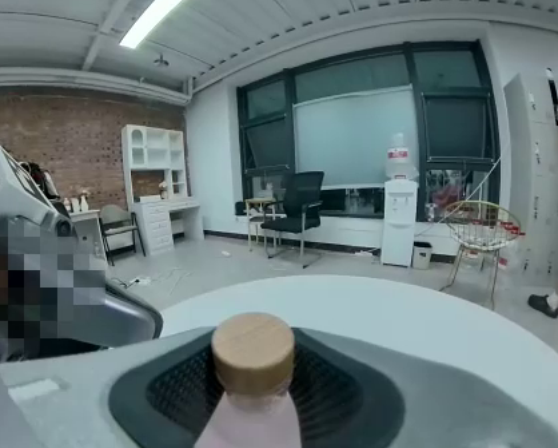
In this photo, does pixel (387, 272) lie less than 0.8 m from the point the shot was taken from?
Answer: No
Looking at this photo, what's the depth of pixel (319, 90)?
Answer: Around 2.56 m
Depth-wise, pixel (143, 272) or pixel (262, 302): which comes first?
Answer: Pixel (262, 302)
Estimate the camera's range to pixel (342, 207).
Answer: Around 2.69 m
